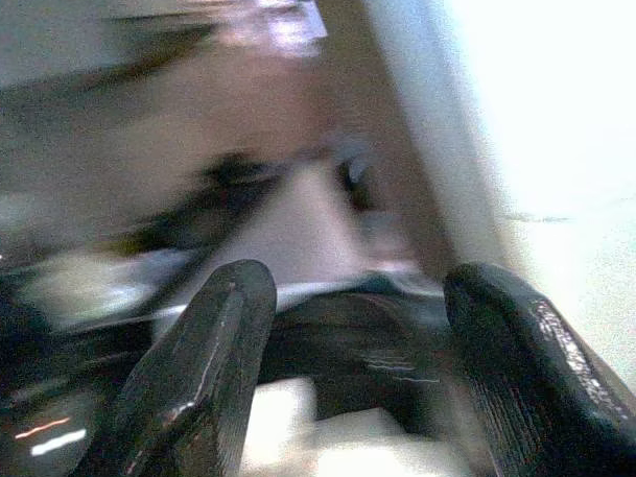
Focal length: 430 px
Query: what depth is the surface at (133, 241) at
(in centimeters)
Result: 83.8 cm
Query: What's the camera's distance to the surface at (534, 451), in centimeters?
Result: 6.5 cm
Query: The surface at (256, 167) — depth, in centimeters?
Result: 84.3 cm
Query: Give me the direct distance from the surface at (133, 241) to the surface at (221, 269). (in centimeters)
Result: 82.1 cm
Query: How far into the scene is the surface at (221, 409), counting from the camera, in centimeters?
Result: 6.6 cm
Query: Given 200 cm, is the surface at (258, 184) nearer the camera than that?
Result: yes
